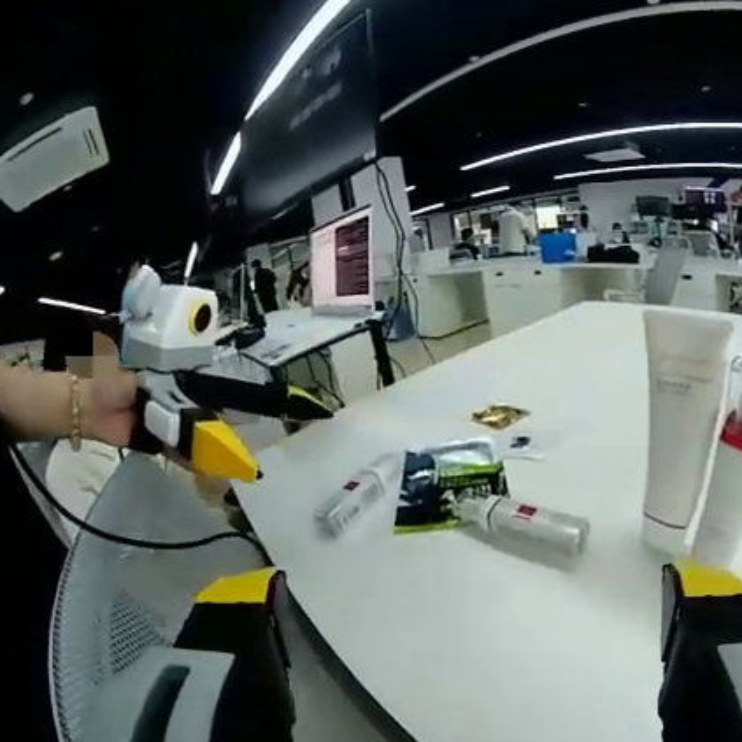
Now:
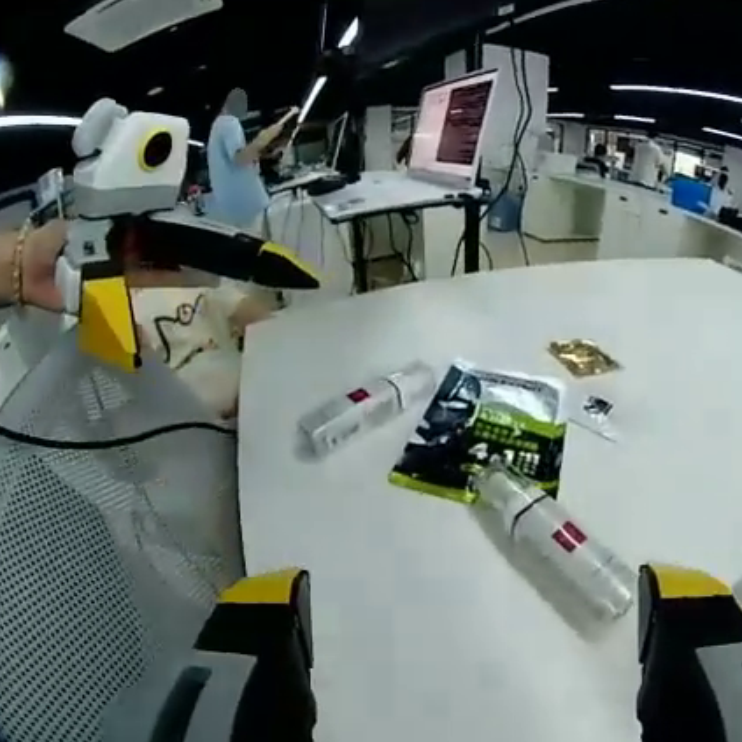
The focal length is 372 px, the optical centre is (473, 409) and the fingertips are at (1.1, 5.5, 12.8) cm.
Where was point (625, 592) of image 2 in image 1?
[573, 530]
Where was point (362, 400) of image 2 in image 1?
[355, 488]
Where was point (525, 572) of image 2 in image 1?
[507, 549]
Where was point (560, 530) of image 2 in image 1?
[517, 511]
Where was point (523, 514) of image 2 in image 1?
[491, 514]
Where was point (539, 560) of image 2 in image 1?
[513, 535]
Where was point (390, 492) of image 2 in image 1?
[396, 539]
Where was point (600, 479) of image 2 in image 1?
[537, 483]
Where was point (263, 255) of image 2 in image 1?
[292, 397]
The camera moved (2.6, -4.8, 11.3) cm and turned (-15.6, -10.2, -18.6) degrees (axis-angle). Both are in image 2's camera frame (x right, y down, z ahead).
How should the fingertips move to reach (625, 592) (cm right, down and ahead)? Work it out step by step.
Same point in image 1: (573, 530)
Lens distortion: too large to triangulate
Depth ≈ 16.7 cm
Right of the camera ≈ 8.0 cm
Down from the camera ≈ 9.7 cm
Offset = (right, down, depth) - fingertips = (8.0, 9.7, 16.7) - (1.1, 5.5, 12.8) = (6.9, 4.2, 3.9) cm
Between the fingers? no
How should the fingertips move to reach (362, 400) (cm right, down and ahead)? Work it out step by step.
Same point in image 1: (355, 488)
Lens distortion: too large to triangulate
Depth ≈ 28.3 cm
Right of the camera ≈ -8.8 cm
Down from the camera ≈ -0.7 cm
Offset = (right, down, depth) - fingertips = (-8.8, -0.7, 28.3) - (1.1, 5.5, 12.8) = (-9.9, -6.2, 15.5) cm
Between the fingers? no
